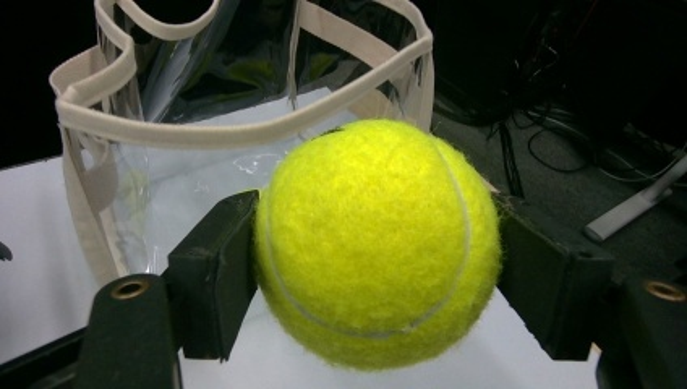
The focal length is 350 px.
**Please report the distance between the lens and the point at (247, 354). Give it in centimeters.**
28 centimeters.

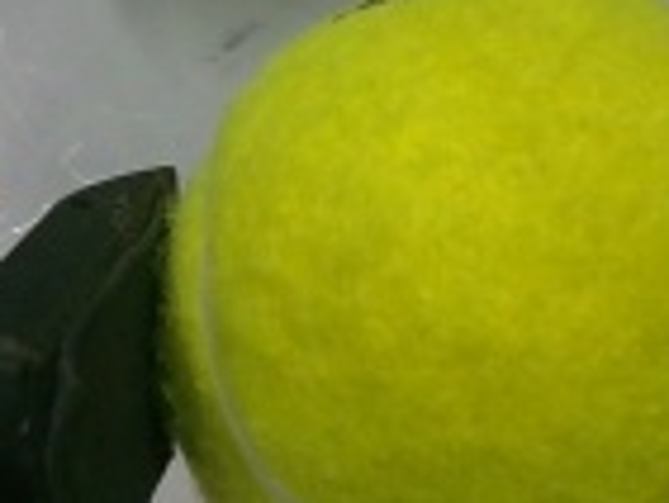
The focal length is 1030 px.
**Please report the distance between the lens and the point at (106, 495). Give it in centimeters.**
8 centimeters.

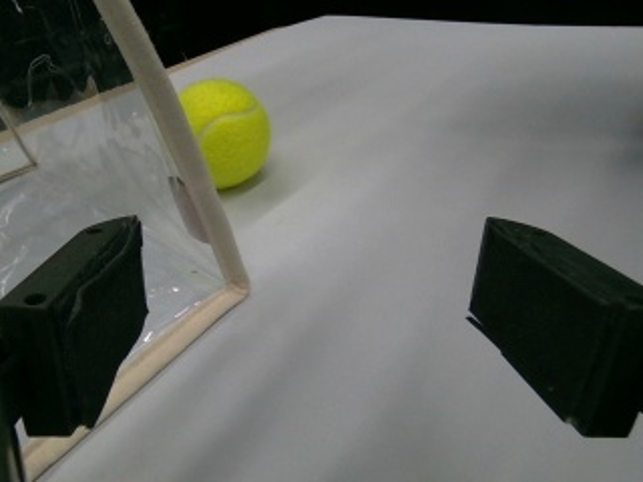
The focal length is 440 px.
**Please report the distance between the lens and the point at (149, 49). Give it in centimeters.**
13 centimeters.

